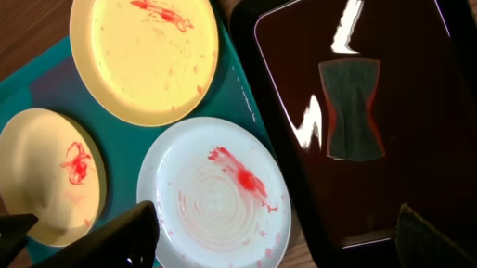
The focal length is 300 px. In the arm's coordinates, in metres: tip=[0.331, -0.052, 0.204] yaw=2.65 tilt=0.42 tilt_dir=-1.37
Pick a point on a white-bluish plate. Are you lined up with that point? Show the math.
White-bluish plate: pixel (213, 202)
Going straight down, the gripper lands at: (334, 121)
Offset right in the picture: about -0.128 m
Offset up in the picture: about -0.096 m
Picture right, in the arm's axes = (cos(yaw), sin(yaw)) = (cos(2.65), sin(2.65)) = (-0.882, 0.472)
Picture up, in the arm's axes = (-sin(yaw), cos(yaw)) = (-0.472, -0.882)
Move = offset right * picture right + offset up * picture up = -0.128 * (-0.882, 0.472) + (-0.096) * (-0.472, -0.882) = (0.158, 0.024) m
Target = tip + move = (0.331, -0.052) + (0.158, 0.024) = (0.489, -0.028) m
Length of the move = sqrt(0.158^2 + 0.024^2) = 0.160 m
Lined up (within 0.02 m)? 0.160 >= 0.02, so no
